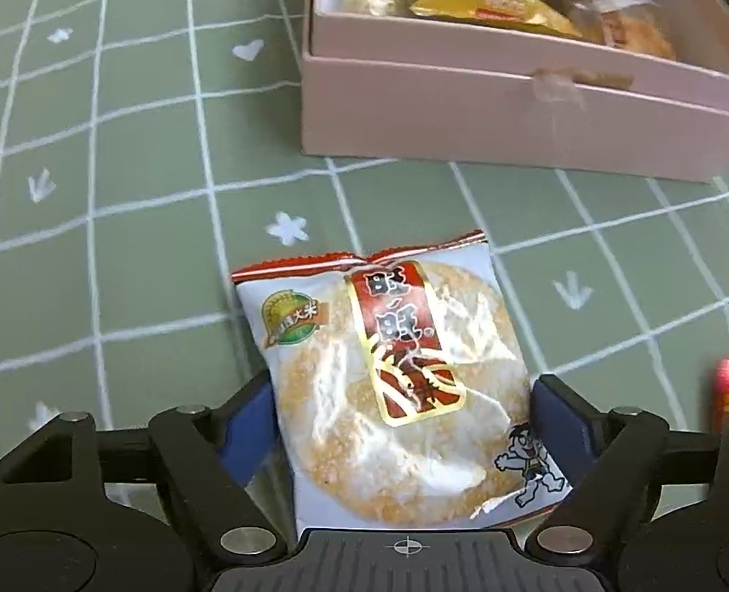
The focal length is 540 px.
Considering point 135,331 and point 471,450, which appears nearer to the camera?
point 471,450

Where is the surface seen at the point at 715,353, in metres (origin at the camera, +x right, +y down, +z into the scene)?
(0.141, 0.026, 0.183)

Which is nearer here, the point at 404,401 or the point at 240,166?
the point at 404,401

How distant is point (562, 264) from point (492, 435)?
8.7 cm

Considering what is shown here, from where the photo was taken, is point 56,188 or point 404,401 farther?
point 56,188

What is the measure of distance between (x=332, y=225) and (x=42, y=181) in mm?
123

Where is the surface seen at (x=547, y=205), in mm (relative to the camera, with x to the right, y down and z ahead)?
(74, -36, 205)

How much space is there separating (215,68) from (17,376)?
0.153 m

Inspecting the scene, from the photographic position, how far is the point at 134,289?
0.568 feet

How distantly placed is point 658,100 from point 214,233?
6.79 inches

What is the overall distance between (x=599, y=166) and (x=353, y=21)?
5.02 inches

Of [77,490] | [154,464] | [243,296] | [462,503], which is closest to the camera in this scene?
[77,490]

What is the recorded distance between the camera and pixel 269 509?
147mm

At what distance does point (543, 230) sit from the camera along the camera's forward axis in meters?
0.200

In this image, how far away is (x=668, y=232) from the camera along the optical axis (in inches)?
8.12

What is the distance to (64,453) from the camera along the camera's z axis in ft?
0.273

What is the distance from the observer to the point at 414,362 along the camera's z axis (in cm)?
14.0

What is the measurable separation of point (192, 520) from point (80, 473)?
2.2 cm

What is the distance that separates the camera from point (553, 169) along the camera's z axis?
8.40 inches

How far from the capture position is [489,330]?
0.485 ft

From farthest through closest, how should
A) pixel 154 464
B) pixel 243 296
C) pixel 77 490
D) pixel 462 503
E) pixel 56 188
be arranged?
pixel 56 188 > pixel 243 296 > pixel 462 503 > pixel 154 464 > pixel 77 490

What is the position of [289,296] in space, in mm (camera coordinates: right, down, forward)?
(-21, 0, 147)

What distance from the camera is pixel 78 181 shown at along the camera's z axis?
18.9 centimetres
